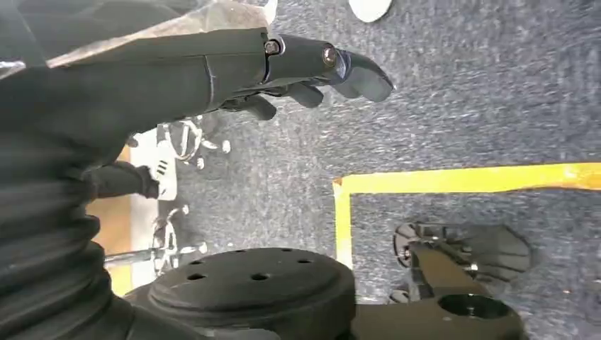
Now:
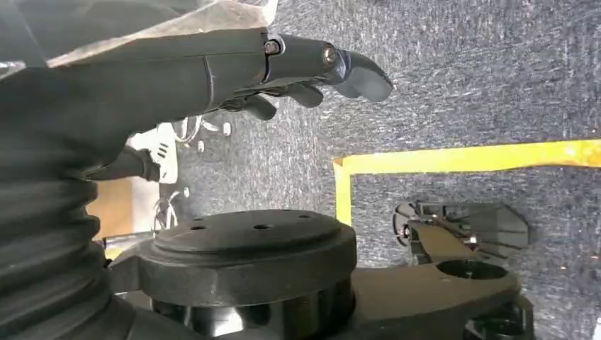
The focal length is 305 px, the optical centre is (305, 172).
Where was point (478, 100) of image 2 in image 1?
[475, 121]
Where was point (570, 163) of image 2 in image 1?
[569, 185]
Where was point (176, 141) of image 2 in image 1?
[176, 158]
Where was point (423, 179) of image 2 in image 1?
[423, 200]
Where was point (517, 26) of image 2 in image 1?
[512, 50]
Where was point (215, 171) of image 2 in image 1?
[214, 188]
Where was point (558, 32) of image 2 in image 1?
[552, 57]
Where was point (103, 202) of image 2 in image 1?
[101, 220]
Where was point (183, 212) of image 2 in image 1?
[181, 229]
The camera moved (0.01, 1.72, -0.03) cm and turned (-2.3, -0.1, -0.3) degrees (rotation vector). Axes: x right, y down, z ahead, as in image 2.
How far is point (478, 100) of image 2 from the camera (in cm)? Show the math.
Match in image 1: (475, 121)
Lens distortion: small
Without the rotation = (475, 121) rotated by (2.3, 0.1, 0.3) degrees = (477, 109)
Shift in y = 109 − 100 = 9 px, too small to triangulate
Depth ≈ 51.4 cm
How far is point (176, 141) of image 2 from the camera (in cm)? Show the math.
Match in image 1: (176, 158)
Lens distortion: small
Without the rotation = (176, 158) rotated by (2.3, 0.1, 0.3) degrees = (176, 145)
Shift in y = 145 − 141 = 4 px, too small to triangulate
Depth ≈ 130.1 cm
